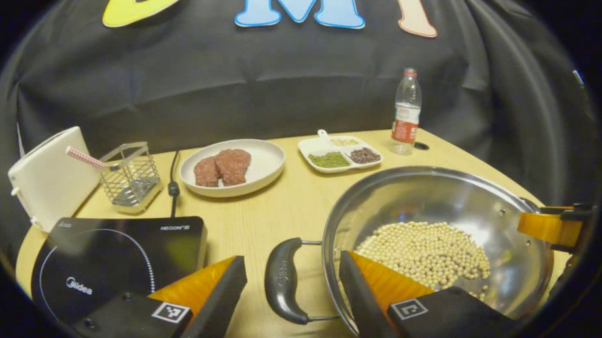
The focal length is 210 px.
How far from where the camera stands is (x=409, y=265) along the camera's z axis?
7.31 inches

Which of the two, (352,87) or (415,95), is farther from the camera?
(352,87)

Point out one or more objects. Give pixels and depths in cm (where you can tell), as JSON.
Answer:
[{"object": "wire basket", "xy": [130, 176]}, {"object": "water bottle", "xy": [406, 113]}, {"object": "steel pot", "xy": [443, 210], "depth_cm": 23.7}, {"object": "black cable", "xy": [172, 184]}, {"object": "black induction cooktop", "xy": [119, 255], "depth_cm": 14.0}, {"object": "white toaster", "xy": [50, 180]}]

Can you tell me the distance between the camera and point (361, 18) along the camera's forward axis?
1.495ft

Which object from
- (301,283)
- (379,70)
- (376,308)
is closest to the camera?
(376,308)

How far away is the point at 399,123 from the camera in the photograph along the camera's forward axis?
45.0 cm

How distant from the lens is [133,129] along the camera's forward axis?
461mm

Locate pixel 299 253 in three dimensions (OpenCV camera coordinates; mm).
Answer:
(0, 115, 229)

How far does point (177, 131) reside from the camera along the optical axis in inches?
20.13

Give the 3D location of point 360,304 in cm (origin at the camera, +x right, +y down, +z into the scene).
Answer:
(3.4, 8.2, 8.6)

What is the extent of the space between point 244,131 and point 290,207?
1.112 feet

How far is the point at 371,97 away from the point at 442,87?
0.35 metres

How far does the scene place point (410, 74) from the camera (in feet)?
1.30

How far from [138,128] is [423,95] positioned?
945 mm

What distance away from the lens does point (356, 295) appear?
96mm

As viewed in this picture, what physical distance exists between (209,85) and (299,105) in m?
0.26

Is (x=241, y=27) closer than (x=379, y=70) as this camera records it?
Yes

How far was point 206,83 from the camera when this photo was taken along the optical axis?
1.529 ft
